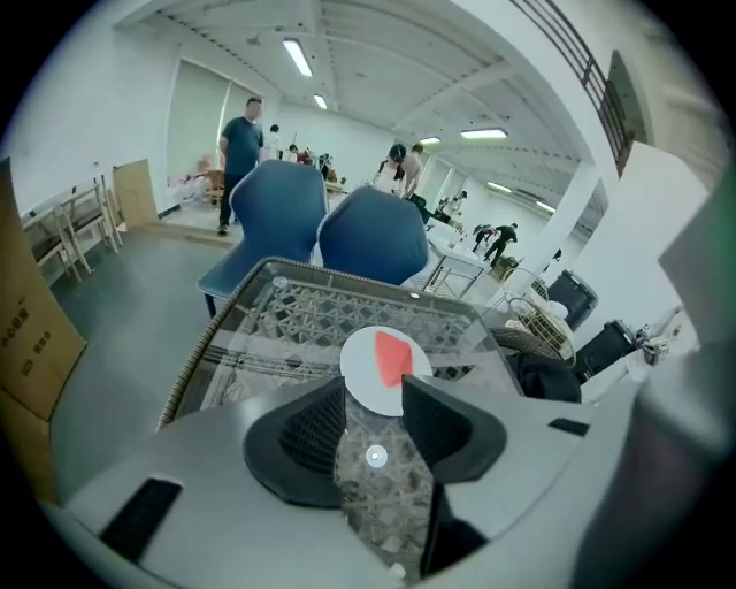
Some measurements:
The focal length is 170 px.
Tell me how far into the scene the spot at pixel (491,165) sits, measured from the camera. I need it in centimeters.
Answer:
333.5 centimeters or so.
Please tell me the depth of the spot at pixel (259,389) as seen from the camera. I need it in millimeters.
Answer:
Maybe 183 millimeters.
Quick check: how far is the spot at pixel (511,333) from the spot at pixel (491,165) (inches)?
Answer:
Roughly 200.7 inches in a straight line.
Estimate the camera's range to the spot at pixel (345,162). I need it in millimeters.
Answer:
Looks like 4692 millimeters.
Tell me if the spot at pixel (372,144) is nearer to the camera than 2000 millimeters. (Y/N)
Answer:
N
